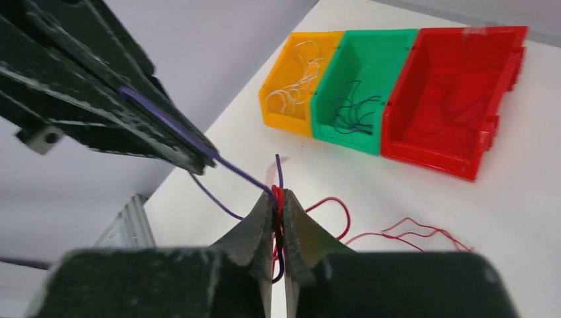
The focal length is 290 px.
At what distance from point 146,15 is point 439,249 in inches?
25.25

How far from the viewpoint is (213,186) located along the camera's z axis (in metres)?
0.608

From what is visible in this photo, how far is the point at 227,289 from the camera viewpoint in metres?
0.034

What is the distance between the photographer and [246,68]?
0.736 meters

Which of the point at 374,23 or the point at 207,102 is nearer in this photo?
the point at 374,23

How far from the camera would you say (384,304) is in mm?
29

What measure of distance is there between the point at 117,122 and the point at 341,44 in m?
0.426

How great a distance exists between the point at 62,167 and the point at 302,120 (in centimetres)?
54.0

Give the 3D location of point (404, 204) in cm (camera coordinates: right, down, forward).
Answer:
(17.0, 6.3, 38.9)

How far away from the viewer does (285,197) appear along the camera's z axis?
129 mm

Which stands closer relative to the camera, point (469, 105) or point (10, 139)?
point (469, 105)

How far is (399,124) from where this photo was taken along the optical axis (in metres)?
0.400

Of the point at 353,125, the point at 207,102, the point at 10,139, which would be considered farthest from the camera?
the point at 207,102

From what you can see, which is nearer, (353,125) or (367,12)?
(353,125)

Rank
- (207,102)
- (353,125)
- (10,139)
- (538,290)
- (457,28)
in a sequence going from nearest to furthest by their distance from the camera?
(538,290) < (457,28) < (353,125) < (10,139) < (207,102)

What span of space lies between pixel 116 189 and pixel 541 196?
2.674 ft

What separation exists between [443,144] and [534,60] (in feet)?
0.517

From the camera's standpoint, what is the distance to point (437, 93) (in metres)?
0.422

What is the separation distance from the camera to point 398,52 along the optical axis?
1.452ft

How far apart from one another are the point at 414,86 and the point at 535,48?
16.0cm

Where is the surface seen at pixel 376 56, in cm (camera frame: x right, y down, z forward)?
(16.0, -17.0, 47.6)

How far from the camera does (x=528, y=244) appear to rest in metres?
0.306

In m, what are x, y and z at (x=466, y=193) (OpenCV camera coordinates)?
(0.233, 0.043, 0.356)
